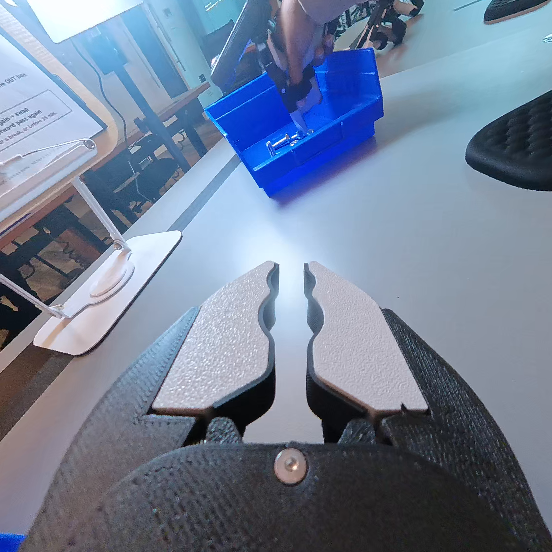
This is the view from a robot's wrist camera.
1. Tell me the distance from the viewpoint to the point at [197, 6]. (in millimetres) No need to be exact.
4830
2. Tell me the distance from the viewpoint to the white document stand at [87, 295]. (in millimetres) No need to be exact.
432
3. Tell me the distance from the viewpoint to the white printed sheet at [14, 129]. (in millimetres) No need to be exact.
319
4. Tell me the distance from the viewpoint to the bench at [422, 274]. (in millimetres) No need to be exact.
210
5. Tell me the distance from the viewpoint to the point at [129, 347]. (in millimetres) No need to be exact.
310
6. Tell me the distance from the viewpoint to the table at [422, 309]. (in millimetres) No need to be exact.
191
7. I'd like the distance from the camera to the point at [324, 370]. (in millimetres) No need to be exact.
72
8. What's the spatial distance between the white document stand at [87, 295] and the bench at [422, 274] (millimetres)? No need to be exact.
466
